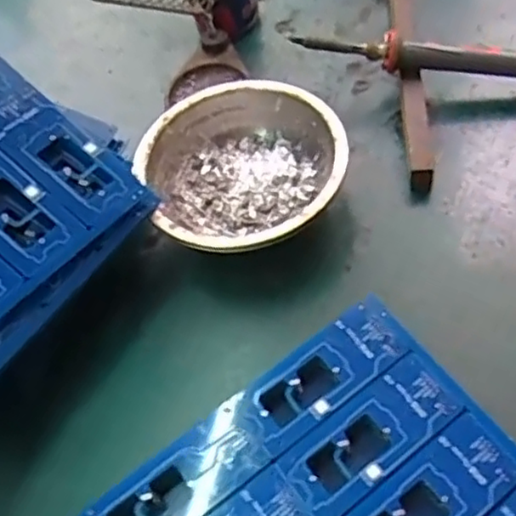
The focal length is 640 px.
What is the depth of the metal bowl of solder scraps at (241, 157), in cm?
41.2
